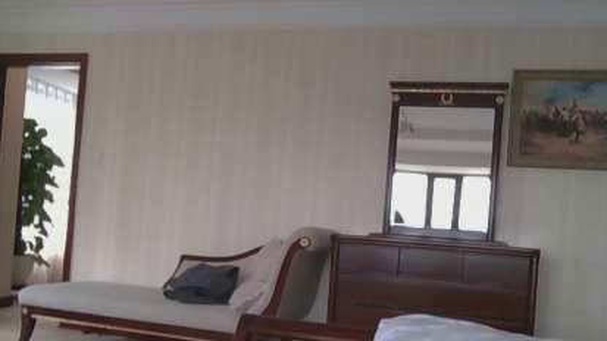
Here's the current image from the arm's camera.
1. Is the breadth of the black cloth near (205, 282) smaller than 50 centimetres?
yes
2. Using depth, how far is the dresser near (384, 275) from the black cloth near (205, 282) in centimeters? Roughly is fine. Say it as you would aloud.
one hundred eight centimetres
